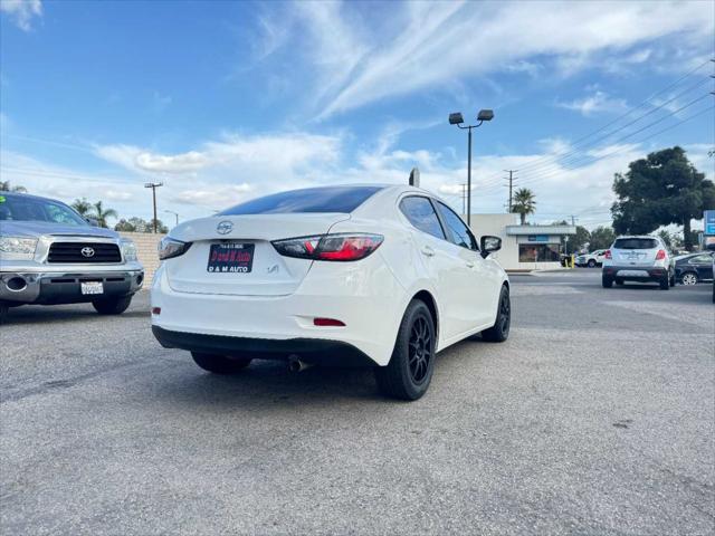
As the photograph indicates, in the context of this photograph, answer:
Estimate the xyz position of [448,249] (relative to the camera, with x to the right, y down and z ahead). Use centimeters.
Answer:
(77, -16, 435)

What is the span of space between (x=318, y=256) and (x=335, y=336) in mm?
478

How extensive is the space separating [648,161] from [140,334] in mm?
60769

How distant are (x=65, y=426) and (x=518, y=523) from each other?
2587 mm

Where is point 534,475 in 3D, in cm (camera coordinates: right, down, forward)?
(85, 99, 245)

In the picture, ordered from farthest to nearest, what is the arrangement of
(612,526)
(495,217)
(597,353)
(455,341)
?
(495,217) → (597,353) → (455,341) → (612,526)

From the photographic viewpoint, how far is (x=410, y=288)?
3.41 meters

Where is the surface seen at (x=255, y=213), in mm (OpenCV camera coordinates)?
(-688, -365, 3443)

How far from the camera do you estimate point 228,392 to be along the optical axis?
12.2 feet

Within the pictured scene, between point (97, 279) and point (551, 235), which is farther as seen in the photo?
point (551, 235)

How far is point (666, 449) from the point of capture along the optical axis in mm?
2812

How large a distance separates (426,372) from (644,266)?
13976 mm

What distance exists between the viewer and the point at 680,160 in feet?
173

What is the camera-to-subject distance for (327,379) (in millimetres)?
4102

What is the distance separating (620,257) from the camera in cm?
1559

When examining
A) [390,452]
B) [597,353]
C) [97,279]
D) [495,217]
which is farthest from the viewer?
[495,217]

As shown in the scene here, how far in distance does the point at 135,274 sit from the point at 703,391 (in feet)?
22.5

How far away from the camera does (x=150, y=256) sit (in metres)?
15.7

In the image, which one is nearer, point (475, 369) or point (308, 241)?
point (308, 241)

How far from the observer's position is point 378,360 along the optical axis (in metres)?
3.10

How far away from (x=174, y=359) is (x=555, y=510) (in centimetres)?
371

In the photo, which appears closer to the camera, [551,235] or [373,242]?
[373,242]

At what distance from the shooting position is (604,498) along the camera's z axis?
2.24 m
